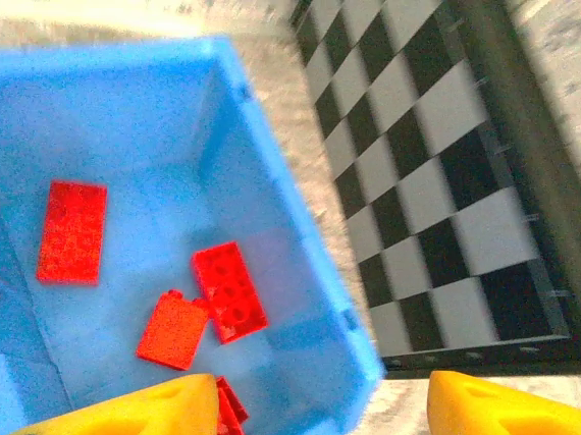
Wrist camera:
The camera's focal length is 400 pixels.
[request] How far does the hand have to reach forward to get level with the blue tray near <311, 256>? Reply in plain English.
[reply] 11.5 cm.
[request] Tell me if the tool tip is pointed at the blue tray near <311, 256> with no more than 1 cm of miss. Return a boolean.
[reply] false
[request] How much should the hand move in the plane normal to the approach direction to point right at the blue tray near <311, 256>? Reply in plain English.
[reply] Move 0.5 cm to the left and 2.3 cm down.
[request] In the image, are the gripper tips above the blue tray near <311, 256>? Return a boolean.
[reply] False.
